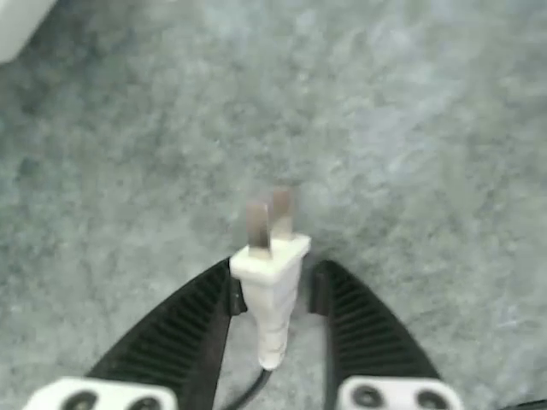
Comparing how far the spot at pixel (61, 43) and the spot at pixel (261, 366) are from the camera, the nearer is the spot at pixel (61, 43).
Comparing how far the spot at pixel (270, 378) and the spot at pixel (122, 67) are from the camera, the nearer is the spot at pixel (122, 67).
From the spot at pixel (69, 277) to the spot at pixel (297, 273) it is 7 cm.
